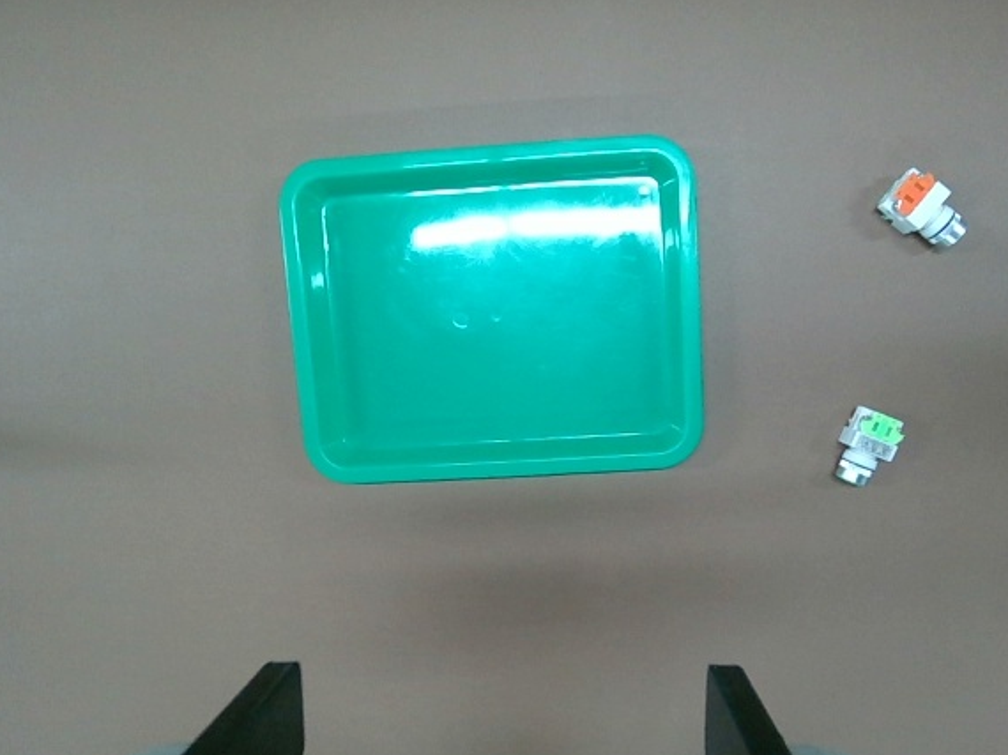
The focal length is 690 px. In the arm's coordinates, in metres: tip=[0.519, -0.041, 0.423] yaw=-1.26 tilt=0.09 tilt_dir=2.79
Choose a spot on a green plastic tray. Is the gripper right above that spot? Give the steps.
Green plastic tray: at (496, 312)
Going straight down, the gripper lands at: (565, 414)
Gap right in the picture ≈ -0.057 m
Gap up in the picture ≈ 0.088 m
Picture right, in the arm's axes = (cos(yaw), sin(yaw)) = (cos(-1.26), sin(-1.26)) = (0.306, -0.952)
Picture up, in the arm's axes = (-sin(yaw), cos(yaw)) = (0.952, 0.306)
Move = gap right × picture right + gap up × picture up = -0.057 × (0.306, -0.952) + 0.088 × (0.952, 0.306) = (0.066, 0.081) m
Goal = tip + move = (0.519, -0.041) + (0.066, 0.081) = (0.585, 0.040) m
Length of the move = √(0.066² + 0.081²) = 0.104 m
Lined up (within 0.02 m)? 0.104 ≥ 0.02, so no
